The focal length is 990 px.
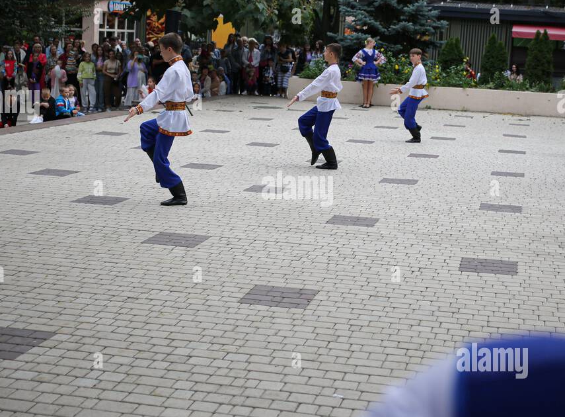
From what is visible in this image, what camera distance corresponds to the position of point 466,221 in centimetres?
1123

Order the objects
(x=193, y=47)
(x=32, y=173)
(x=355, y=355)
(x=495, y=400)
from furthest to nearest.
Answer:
(x=193, y=47), (x=32, y=173), (x=355, y=355), (x=495, y=400)

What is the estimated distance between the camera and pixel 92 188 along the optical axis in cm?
1254

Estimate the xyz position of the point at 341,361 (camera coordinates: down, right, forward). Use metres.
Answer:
(0.96, 0.37, 6.17)

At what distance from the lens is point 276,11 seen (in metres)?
29.9

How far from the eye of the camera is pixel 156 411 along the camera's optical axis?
526 centimetres

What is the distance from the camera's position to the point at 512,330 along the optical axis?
6897mm

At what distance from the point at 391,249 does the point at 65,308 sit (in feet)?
11.7

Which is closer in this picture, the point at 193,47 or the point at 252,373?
the point at 252,373

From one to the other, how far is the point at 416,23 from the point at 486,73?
3.71 meters

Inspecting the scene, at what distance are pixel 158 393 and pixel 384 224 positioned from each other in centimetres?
568

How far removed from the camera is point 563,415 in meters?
1.02

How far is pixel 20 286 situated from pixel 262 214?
12.9 ft

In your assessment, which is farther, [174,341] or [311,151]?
[311,151]

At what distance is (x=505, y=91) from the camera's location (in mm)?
27933

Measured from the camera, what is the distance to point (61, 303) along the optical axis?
735 centimetres

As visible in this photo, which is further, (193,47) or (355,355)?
(193,47)

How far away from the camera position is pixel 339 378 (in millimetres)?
5847

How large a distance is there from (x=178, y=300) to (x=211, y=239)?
2243 millimetres

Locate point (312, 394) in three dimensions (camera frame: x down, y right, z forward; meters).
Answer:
(1.05, 0.17, 5.57)

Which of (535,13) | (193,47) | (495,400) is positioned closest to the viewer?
(495,400)

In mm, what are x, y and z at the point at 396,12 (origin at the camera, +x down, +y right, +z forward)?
(-6431, 3766, 32618)

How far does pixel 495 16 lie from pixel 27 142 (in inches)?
1192
